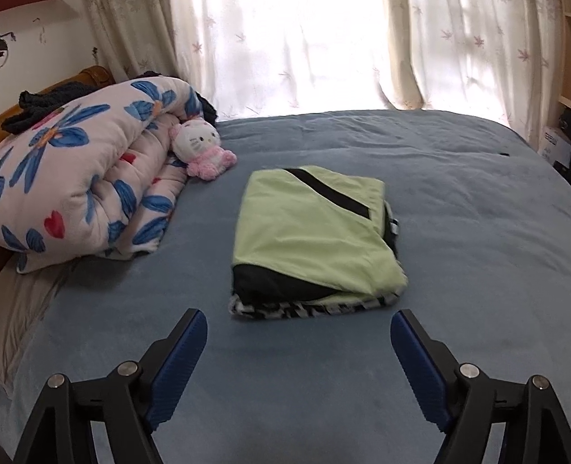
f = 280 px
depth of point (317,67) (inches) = 42
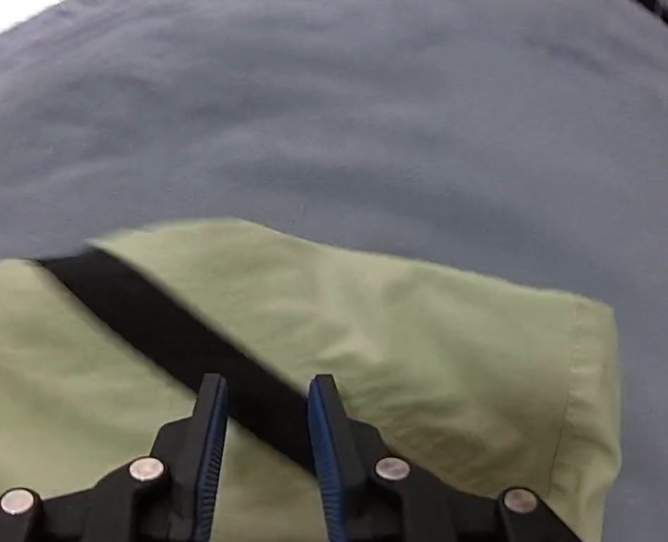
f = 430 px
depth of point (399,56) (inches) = 12
